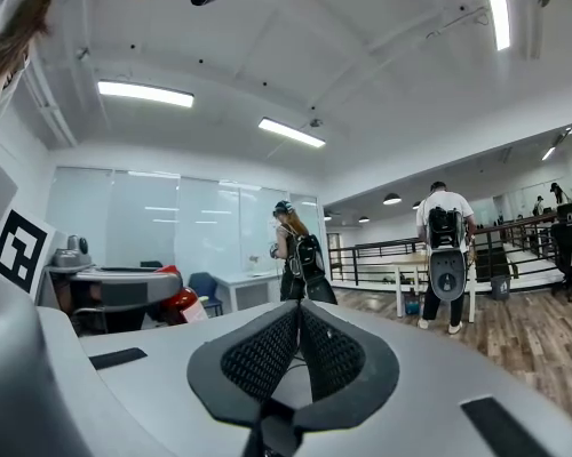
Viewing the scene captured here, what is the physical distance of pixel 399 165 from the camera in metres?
2.675

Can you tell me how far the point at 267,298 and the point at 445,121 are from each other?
4474mm

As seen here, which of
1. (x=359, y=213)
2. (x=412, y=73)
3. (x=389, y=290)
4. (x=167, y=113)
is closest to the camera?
(x=412, y=73)

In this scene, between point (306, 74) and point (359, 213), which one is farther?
point (359, 213)

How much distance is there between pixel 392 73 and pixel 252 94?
7.812ft

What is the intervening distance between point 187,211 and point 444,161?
168.96 inches

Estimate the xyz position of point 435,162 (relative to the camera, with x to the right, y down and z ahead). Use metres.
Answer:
(2.460, -1.069, 2.146)

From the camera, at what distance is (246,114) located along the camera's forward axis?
2.836 m

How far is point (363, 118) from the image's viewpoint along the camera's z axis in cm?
306.5

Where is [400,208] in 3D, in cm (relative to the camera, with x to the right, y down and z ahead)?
(440.8, -73.3, 579.1)

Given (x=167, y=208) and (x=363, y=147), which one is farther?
(x=363, y=147)

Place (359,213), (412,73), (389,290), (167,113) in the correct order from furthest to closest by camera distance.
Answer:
(359,213) → (389,290) → (167,113) → (412,73)

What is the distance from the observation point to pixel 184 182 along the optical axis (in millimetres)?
2671

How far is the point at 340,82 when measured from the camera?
228.0cm

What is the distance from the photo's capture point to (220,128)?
3.110m

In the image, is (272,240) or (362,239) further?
(362,239)

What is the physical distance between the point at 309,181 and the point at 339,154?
987 mm

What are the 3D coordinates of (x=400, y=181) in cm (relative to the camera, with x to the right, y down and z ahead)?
(214.5, -87.6, 275.8)

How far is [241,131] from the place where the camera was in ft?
10.713

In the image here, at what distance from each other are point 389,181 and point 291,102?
2.373 meters

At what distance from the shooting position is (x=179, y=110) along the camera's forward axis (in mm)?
2463

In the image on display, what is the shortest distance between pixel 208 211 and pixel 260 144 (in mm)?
1884

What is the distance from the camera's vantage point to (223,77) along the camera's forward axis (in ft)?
6.676
